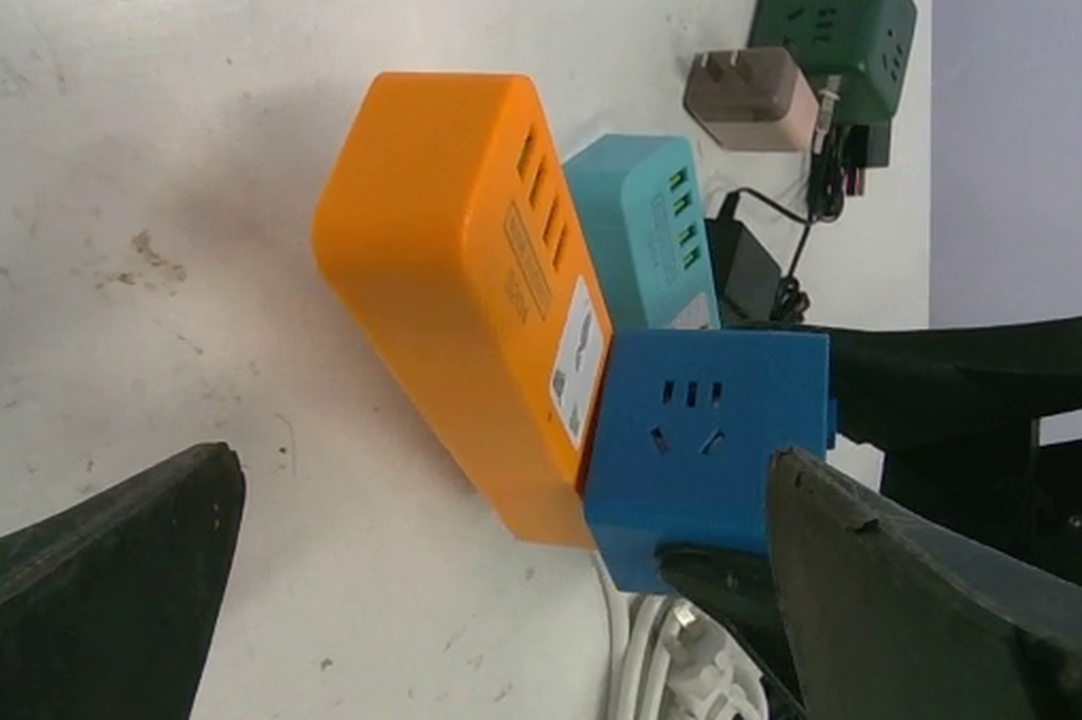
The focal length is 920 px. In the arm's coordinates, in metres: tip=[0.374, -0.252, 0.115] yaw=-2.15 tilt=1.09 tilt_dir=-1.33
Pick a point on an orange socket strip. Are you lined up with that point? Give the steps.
Orange socket strip: at (451, 245)
Spot straight below the gripper: (152, 380)
Error right in the image ~ 0.006 m
Error up in the image ~ 0.034 m
Image right, in the arm's axes = (cos(yaw), sin(yaw)) = (cos(-2.15), sin(-2.15)) = (-0.547, -0.837)
Image up, in the arm's axes = (-sin(yaw), cos(yaw)) = (0.837, -0.547)
Move = error right * image right + error up * image up = 0.006 * (-0.547, -0.837) + 0.034 * (0.837, -0.547) = (0.025, -0.024) m
Goal = tip + move = (0.374, -0.252) + (0.025, -0.024) = (0.399, -0.276) m
Length of the move = sqrt(0.025**2 + (-0.024)**2) = 0.035 m
Lined up (within 0.02 m)? 0.035 >= 0.02, so no
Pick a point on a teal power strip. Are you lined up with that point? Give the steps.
Teal power strip: at (632, 177)
Spot straight below the gripper: (152, 380)
Error right in the image ~ 0.155 m
Error up in the image ~ 0.048 m
Image right, in the arm's axes = (cos(yaw), sin(yaw)) = (cos(-2.15), sin(-2.15)) = (-0.547, -0.837)
Image up, in the arm's axes = (-sin(yaw), cos(yaw)) = (0.837, -0.547)
Move = error right * image right + error up * image up = 0.155 * (-0.547, -0.837) + 0.048 * (0.837, -0.547) = (-0.045, -0.156) m
Goal = tip + move = (0.374, -0.252) + (-0.045, -0.156) = (0.329, -0.408) m
Length of the move = sqrt((-0.045)**2 + (-0.156)**2) = 0.162 m
Lined up (within 0.02 m)? 0.162 >= 0.02, so no
